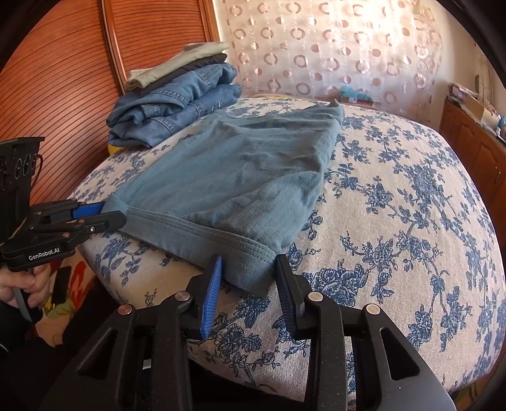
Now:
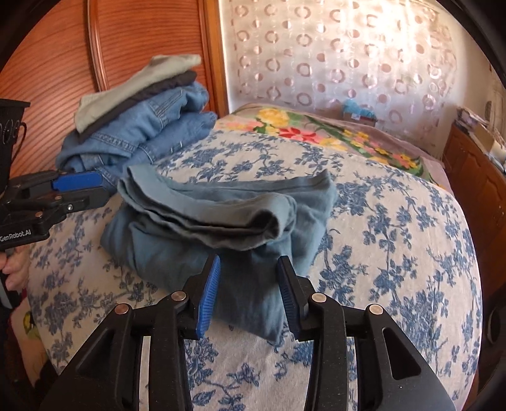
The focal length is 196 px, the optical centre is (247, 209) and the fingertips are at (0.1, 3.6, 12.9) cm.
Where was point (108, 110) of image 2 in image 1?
[167, 73]
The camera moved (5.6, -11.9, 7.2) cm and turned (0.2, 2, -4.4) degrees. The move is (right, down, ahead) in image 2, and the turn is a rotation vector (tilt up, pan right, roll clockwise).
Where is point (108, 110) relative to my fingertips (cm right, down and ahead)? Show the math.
Match in image 1: (167, 73)
Lens distortion: too large to triangulate
Depth ≈ 19.4 cm
Right of the camera ≈ -19.3 cm
Down from the camera ≈ -13.8 cm
Offset = (right, down, depth) − fingertips = (-19.3, -13.8, 19.4) − (0.1, 3.6, 12.9) = (-19.4, -17.4, 6.5) cm
Between the fingers? no
